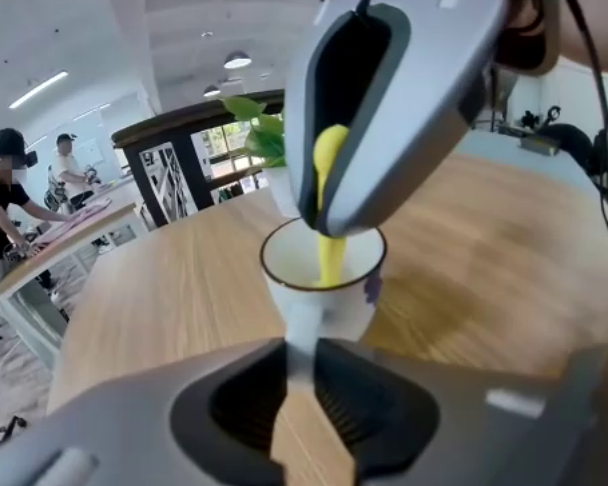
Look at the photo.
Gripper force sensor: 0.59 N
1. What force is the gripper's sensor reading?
It reads 0.59 N.
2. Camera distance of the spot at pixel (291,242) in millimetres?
approx. 160 mm
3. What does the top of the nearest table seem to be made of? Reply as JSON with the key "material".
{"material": "wood"}
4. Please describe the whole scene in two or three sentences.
A gripper holds a yellow utensil upright in a white cup with a dark rim, while another gripper is at the near side of the cup. The cup is on a wooden table with a green-leaved plant behind it. In the background on the left, two people wearing caps are in a bright room, one of them leaning over another table.
